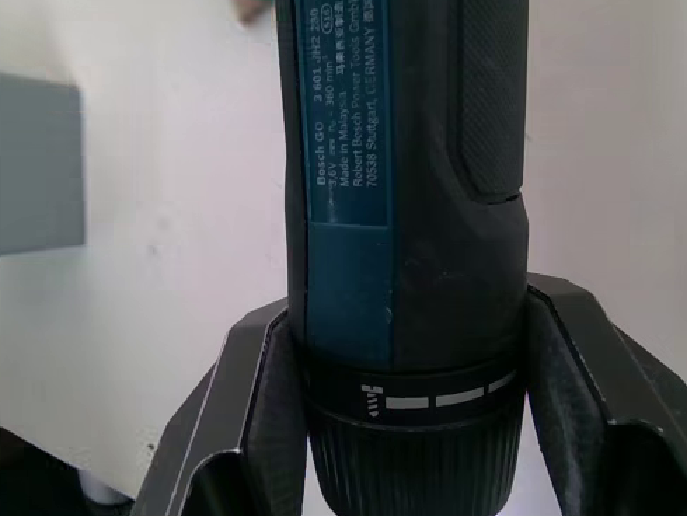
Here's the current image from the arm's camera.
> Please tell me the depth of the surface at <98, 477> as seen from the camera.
26.2cm, roughly.
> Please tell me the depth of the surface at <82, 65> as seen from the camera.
23.4cm, roughly.
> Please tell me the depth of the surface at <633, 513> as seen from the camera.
6.1cm, roughly.
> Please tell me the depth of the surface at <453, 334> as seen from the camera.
7.3cm, roughly.
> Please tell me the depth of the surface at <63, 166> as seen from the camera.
23.1cm, roughly.
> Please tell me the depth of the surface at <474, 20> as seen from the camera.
6.5cm, roughly.
